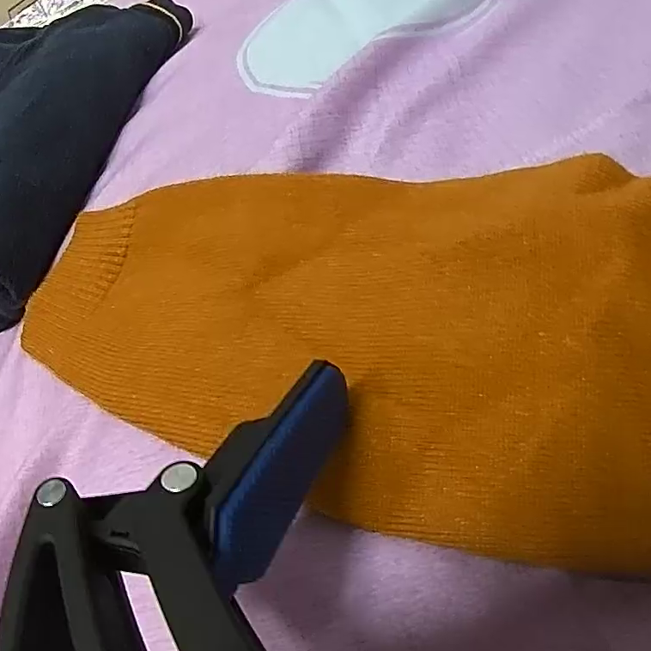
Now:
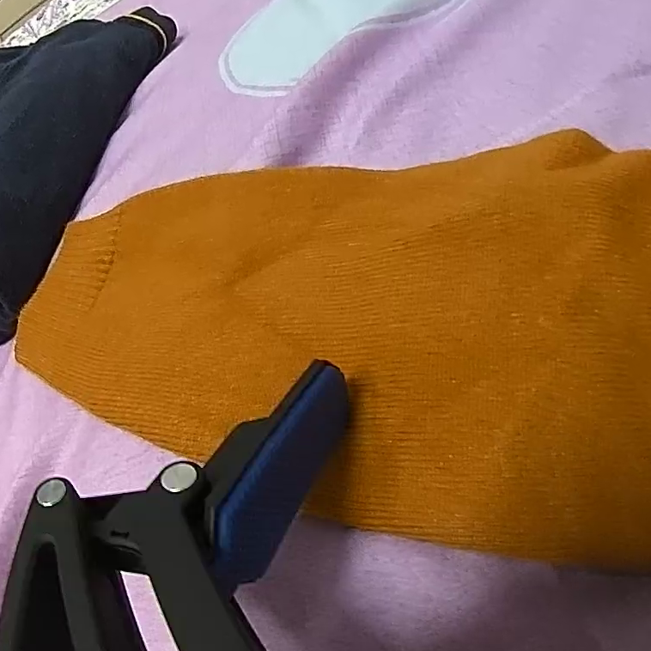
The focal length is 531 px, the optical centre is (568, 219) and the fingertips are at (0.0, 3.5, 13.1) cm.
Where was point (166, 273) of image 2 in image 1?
[183, 271]
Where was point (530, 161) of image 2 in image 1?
[557, 183]
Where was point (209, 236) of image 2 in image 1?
[228, 237]
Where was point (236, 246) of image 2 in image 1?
[256, 248]
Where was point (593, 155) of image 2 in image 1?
[618, 180]
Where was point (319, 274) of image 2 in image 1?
[342, 282]
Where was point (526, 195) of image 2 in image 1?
[555, 218]
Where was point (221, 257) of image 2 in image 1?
[240, 259]
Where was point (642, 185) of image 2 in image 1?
out of view
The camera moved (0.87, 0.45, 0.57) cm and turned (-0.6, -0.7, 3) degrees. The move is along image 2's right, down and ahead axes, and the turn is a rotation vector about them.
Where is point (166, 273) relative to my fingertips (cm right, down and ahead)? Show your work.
Same point in image 1: (183, 271)
Lens distortion: too large to triangulate
Depth: about 13.9 cm
Right of the camera: about -13.4 cm
Down from the camera: about 1.8 cm
From the fingertips = (right, down, depth) - fingertips = (-13.4, 1.8, 13.9) - (0.0, 3.5, 13.1) = (-13.4, -1.7, 0.8) cm
Is that point where the fingertips would close? no
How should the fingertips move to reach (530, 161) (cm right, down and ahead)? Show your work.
Same point in image 1: (557, 183)
Lens distortion: small
Without the rotation = (557, 183) rotated by (0.6, 0.7, -3) degrees = (561, 178)
Shift in x = 561 - 530 = 31 px
Pixels from centre = 561 - 568 = -7 px
Depth = (focal length * move right - pixels from centre * move ahead) / shift = (531 * 0.87 - (-7) * 0.57) / 31 = (461.97 - (-3.99)) / 31 = 465.96 / 31 = 15.0 cm
Right of the camera = (x - centre x) * depth / focal length = (530 - 568) * 15.0 / 531 = -1.1 cm
Down from the camera = (y - centre y) * depth / focal length = (161 - 219) * 15.0 / 531 = -1.6 cm
From the fingertips = (right, down, depth) - fingertips = (-1.1, -1.6, 15.0) - (0.0, 3.5, 13.1) = (-1.1, -5.1, 1.9) cm
Is that point where the fingertips would close? no
